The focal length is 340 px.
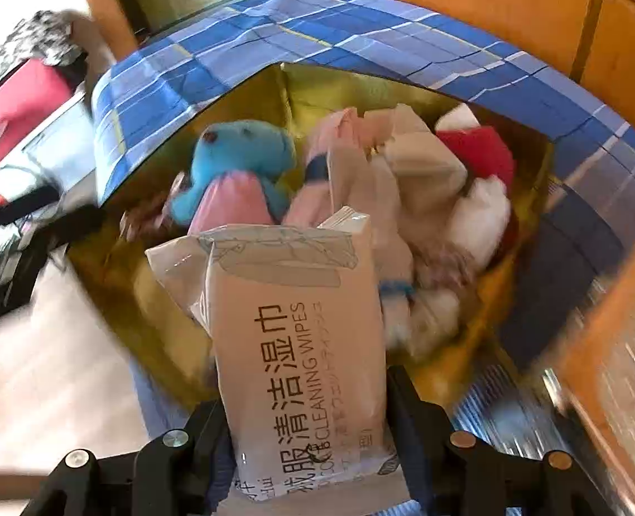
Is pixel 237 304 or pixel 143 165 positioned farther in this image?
pixel 143 165

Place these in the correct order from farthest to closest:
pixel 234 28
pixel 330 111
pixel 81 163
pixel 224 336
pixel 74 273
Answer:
pixel 81 163 > pixel 234 28 > pixel 330 111 > pixel 74 273 > pixel 224 336

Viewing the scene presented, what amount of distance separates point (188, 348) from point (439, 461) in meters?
0.190

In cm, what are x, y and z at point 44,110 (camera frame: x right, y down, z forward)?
(-106.8, -60.9, 94.4)

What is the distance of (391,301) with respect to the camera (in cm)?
15.9

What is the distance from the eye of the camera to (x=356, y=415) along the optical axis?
3.50 inches

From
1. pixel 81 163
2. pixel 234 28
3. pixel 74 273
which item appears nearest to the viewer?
pixel 74 273

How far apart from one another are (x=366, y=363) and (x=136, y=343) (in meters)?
0.156

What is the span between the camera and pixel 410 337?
157mm

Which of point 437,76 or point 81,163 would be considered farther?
point 81,163

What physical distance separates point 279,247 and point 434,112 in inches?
8.73

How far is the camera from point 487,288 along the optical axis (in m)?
0.161

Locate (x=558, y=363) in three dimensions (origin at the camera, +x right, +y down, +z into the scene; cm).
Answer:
(8.7, 3.6, 9.7)

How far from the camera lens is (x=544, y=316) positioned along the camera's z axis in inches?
7.30

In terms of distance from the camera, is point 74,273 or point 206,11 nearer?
point 74,273

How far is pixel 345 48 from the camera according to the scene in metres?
0.401

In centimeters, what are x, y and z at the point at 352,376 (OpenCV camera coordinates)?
(1.0, 3.3, 9.1)

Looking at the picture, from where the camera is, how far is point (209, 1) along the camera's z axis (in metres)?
2.586

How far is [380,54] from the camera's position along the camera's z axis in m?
0.379

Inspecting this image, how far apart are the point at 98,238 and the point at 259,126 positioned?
0.159 metres

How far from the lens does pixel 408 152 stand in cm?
20.9

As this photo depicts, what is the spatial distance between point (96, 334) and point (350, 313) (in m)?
1.057

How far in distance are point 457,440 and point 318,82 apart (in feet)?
1.047
